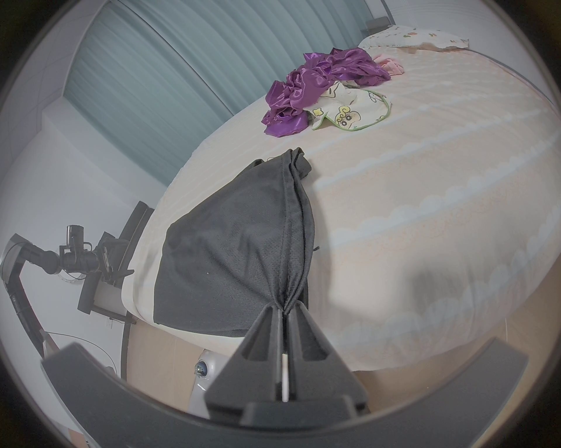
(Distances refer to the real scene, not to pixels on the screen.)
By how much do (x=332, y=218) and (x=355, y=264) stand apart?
4.8 centimetres

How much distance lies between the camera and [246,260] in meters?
0.141

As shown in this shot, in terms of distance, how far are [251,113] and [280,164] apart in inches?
29.17

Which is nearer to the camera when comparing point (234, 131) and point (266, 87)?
point (234, 131)

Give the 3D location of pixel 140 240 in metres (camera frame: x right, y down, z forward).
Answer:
(-0.733, 0.083, 0.618)

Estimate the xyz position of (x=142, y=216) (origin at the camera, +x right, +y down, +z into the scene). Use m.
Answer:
(-1.958, -0.120, 1.696)

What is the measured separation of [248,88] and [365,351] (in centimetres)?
178.1

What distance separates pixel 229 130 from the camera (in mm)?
740

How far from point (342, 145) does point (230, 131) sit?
2.334 ft

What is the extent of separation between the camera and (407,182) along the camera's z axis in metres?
0.111

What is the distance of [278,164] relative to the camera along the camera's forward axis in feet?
0.595

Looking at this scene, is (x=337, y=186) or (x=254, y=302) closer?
(x=254, y=302)

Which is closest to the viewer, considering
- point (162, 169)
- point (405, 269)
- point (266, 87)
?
point (405, 269)

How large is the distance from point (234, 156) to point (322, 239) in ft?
1.205

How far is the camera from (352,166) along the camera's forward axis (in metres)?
0.157

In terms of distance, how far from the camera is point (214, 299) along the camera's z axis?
14.2cm

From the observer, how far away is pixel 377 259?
9.8cm

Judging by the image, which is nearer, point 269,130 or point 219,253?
point 219,253

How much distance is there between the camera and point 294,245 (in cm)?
11.8

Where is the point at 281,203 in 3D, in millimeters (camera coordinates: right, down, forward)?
(1, -21, 153)

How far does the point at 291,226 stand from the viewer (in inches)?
5.06

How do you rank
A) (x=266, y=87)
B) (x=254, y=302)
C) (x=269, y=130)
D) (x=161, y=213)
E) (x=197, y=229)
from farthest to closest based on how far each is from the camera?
(x=266, y=87), (x=161, y=213), (x=269, y=130), (x=197, y=229), (x=254, y=302)

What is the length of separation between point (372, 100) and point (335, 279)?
0.889 ft
